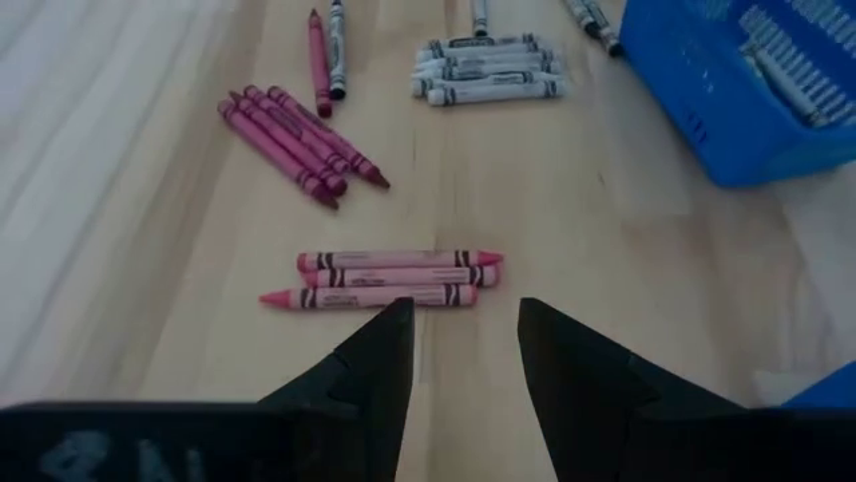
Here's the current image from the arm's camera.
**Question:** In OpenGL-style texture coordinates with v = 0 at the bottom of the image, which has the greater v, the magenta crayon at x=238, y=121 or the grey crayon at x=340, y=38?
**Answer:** The grey crayon.

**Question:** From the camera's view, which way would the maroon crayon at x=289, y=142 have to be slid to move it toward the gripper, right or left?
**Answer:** Right.

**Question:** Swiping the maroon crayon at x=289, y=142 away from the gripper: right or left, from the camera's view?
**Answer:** Left.

